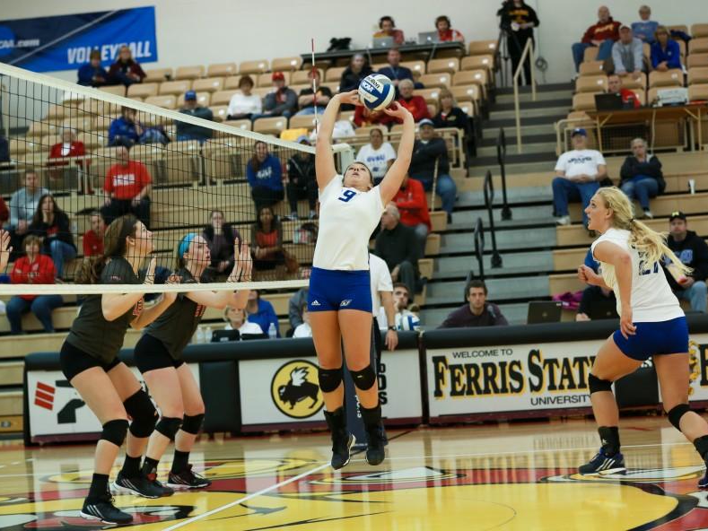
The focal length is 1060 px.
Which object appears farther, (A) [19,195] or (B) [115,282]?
(A) [19,195]

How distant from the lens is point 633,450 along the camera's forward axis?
8349 millimetres

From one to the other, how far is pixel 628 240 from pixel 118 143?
10263mm

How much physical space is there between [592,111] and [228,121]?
20.8 ft

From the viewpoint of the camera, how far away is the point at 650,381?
11353 mm

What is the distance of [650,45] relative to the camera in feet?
60.6

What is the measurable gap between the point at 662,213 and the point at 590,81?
3829 mm

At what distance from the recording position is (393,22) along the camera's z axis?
20794mm

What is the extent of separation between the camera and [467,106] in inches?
708

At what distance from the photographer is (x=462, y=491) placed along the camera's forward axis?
6.79 metres

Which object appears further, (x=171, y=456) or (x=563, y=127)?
(x=563, y=127)

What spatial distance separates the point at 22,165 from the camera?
16.4 m

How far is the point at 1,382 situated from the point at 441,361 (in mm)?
6413

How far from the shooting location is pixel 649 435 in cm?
950

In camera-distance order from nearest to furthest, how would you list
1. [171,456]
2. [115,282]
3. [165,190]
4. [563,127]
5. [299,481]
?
[115,282] < [299,481] < [171,456] < [165,190] < [563,127]

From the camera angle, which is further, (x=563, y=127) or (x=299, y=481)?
(x=563, y=127)

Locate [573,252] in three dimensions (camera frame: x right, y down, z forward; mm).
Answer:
(3038, -180, 14634)

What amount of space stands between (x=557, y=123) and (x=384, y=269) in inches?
295

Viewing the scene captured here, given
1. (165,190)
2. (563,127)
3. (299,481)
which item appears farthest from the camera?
(563,127)

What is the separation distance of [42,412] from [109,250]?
20.6ft

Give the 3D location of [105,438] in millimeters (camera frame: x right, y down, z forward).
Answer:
(-1526, 1060, 6515)

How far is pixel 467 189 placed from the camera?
1687 centimetres

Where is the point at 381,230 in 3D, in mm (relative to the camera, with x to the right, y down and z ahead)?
(376, -479, 14311)
